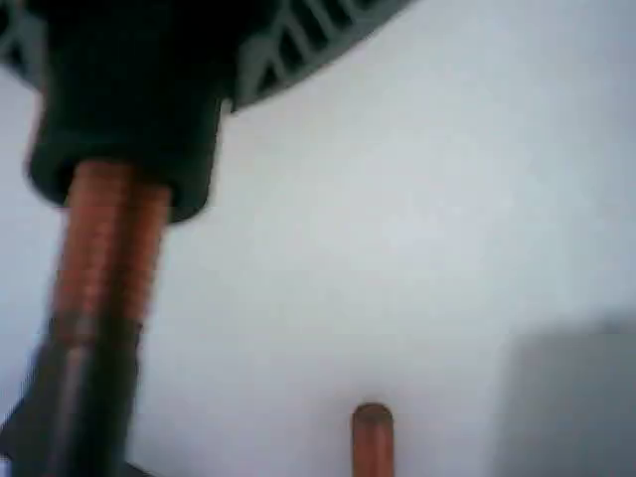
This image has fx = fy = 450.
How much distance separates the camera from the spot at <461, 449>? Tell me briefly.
Roughly 0.206 metres.
